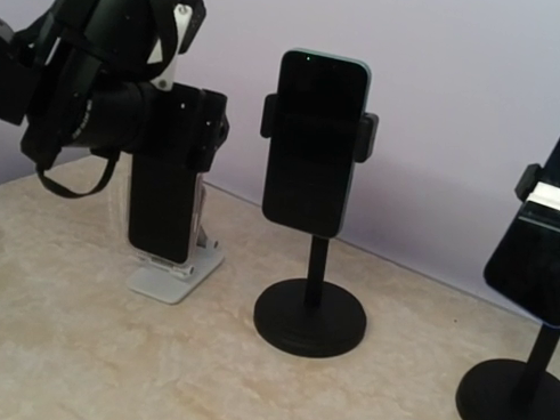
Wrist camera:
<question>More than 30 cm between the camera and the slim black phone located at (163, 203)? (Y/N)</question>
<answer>Y</answer>
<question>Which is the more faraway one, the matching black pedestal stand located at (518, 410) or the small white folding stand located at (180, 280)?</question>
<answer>small white folding stand</answer>
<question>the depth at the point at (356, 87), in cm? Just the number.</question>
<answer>42.3</answer>
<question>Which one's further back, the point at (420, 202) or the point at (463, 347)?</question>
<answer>point at (420, 202)</answer>
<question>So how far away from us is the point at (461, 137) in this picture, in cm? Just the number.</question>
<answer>62.8</answer>
